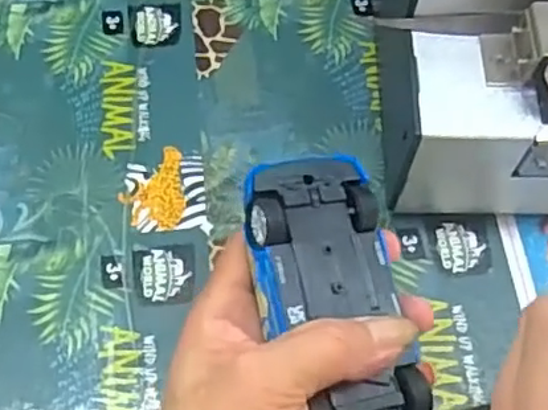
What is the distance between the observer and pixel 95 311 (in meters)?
0.340

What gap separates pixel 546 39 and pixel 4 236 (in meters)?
0.258

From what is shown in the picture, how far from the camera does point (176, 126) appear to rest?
0.381 metres

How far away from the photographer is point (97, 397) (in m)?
0.326

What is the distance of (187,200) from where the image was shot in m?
0.364

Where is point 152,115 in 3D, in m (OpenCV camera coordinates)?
(-0.063, -0.047, 0.382)

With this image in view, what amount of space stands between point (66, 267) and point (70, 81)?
10.5 centimetres

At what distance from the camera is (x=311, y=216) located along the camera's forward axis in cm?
29.0

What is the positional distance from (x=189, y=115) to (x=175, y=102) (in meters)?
0.011

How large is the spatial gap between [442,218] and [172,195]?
0.133 metres

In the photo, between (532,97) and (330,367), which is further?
(532,97)

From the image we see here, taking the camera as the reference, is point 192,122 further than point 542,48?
Yes

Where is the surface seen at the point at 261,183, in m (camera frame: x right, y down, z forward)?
(-0.005, -0.009, 0.290)

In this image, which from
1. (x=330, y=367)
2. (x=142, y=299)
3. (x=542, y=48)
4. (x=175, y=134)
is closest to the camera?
(x=330, y=367)

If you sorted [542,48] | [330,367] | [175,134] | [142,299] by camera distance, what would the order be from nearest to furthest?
[330,367]
[542,48]
[142,299]
[175,134]

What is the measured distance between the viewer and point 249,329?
28.9 cm

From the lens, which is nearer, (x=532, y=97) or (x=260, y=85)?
(x=532, y=97)

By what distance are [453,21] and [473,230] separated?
10.6 cm

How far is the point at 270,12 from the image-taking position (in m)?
0.412

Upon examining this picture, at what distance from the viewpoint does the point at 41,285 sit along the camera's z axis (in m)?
0.345

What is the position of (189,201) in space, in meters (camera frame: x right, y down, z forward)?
(-0.041, -0.002, 0.363)

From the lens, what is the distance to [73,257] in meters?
0.350

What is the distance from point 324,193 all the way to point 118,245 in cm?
11.3
